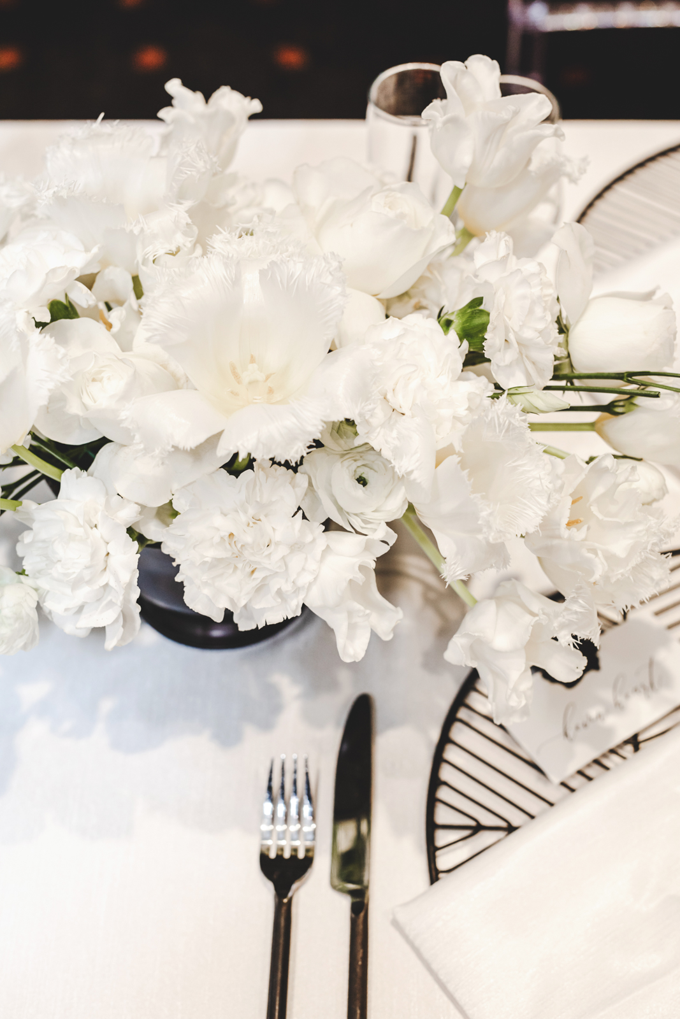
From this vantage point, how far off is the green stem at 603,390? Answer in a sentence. As far as I can tell, the green stem at 603,390 is 429mm from the camera.
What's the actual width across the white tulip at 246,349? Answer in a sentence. The width of the white tulip at 246,349 is 82mm.
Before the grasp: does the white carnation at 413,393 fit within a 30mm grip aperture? no
